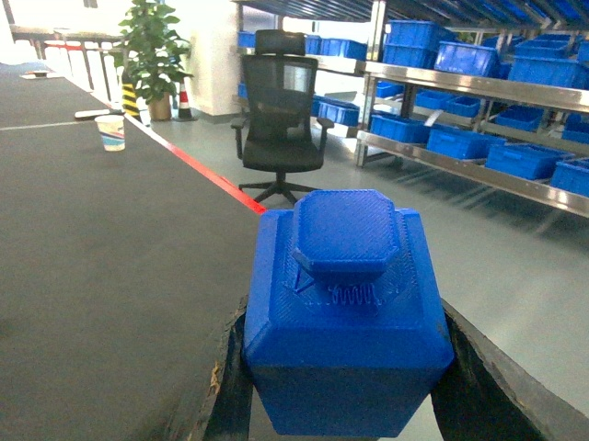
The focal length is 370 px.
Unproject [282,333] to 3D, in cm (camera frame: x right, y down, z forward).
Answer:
(-0.4, 2.1, 7.4)

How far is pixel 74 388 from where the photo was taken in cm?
37.3

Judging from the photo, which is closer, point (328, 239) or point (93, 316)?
point (328, 239)

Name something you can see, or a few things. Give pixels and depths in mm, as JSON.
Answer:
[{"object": "black conveyor belt", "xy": [102, 266], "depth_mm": 561}]

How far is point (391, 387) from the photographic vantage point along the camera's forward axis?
81 mm

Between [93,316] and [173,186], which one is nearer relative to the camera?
[93,316]

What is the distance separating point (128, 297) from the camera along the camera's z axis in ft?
1.647

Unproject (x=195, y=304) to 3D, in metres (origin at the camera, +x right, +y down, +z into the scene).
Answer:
(-0.143, 0.102, 0.497)

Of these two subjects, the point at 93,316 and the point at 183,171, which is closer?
the point at 93,316

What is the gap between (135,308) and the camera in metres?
0.484

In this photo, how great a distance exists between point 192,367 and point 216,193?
788 mm

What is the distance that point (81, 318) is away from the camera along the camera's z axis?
460 millimetres

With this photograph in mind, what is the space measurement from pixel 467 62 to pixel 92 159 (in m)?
2.292

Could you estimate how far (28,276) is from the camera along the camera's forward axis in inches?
20.85

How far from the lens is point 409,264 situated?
8.4cm

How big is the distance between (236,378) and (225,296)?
1.526 feet

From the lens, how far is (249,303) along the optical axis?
0.083m

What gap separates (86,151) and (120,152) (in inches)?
3.38
